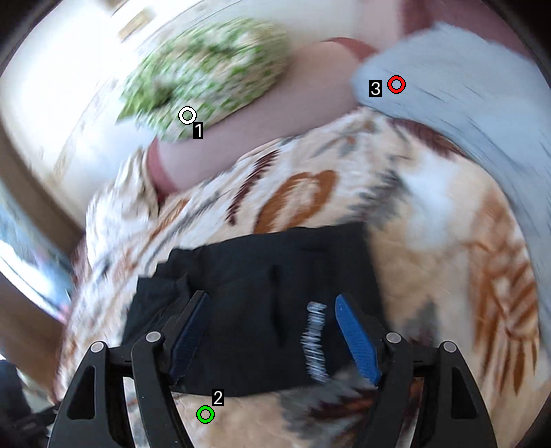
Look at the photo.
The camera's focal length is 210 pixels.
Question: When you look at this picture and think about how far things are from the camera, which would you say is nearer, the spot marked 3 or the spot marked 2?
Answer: The spot marked 2

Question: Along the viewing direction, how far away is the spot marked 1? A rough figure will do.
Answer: 17 inches

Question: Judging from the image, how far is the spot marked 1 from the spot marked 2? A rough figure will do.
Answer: 23 inches

